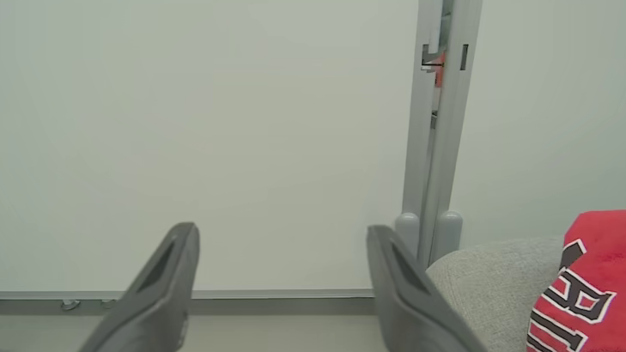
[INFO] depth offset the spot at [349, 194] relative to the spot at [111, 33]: 0.110 metres
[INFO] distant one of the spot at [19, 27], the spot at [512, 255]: the spot at [19, 27]
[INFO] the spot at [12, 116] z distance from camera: 0.621 metres
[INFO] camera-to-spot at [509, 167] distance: 0.678 metres
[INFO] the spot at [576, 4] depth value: 0.589 metres
